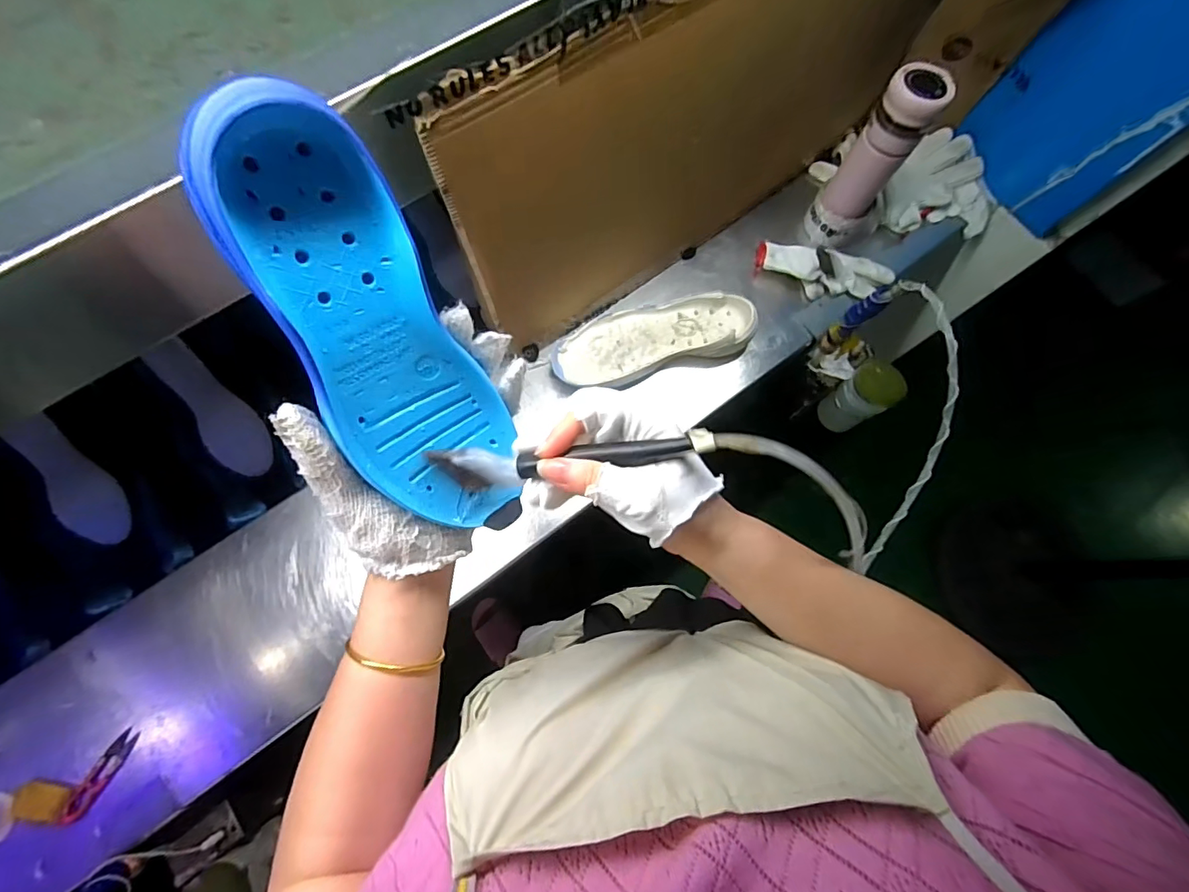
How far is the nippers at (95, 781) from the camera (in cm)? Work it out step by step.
Opposite edges: (135, 731), (63, 822)
Actual span ≈ 13.0 cm
Span in the image = √((135 − 63)² + (822 − 731)²) = 116 px
Focal length ≈ 510 px
Depth = focal length × actual span / span in the image = 510 × 13.0 / 116 = 57.2 cm
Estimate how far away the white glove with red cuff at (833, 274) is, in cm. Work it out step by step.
Opposite edges: (754, 261), (896, 280)
Actual span ≈ 20.8 cm
Span in the image = √((896 − 754)² + (280 − 261)²) = 143 px
Depth = focal length × actual span / span in the image = 510 × 20.8 / 143 = 74.2 cm
